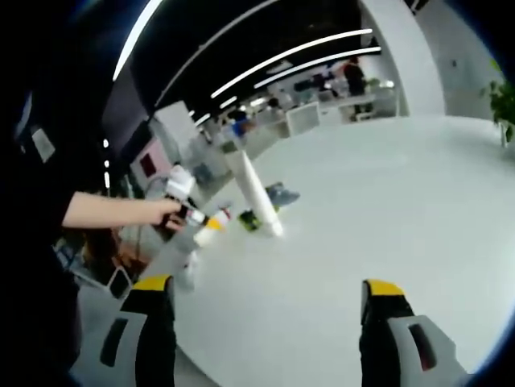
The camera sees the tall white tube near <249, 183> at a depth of 29 cm.
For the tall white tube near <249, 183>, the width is 4 cm.
